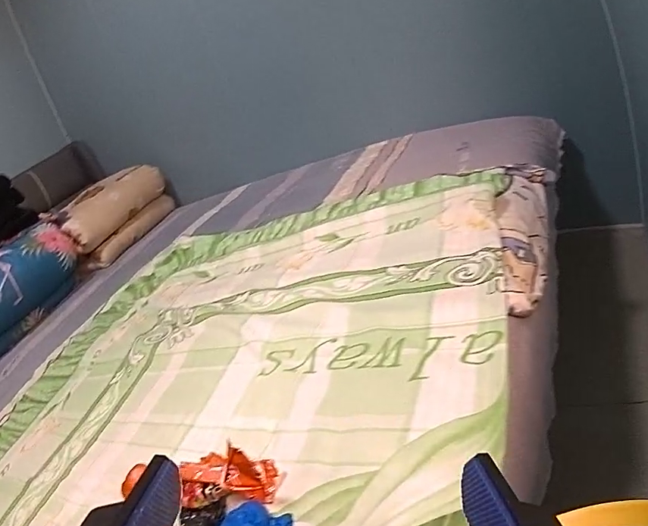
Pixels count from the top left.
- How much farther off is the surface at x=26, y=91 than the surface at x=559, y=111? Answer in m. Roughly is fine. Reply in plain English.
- The depth of the surface at x=26, y=91 exceeds that of the surface at x=559, y=111 by 0.8 m.
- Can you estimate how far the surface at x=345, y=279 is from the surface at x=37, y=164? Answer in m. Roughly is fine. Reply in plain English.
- distance from the surface at x=37, y=164 to the surface at x=345, y=279 is roughly 2.3 m
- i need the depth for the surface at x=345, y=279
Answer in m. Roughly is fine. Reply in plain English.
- Relative to the camera, the surface at x=345, y=279 sits at a depth of 0.8 m.
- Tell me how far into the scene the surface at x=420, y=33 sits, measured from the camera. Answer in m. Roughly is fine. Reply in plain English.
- The surface at x=420, y=33 is at a depth of 1.5 m.
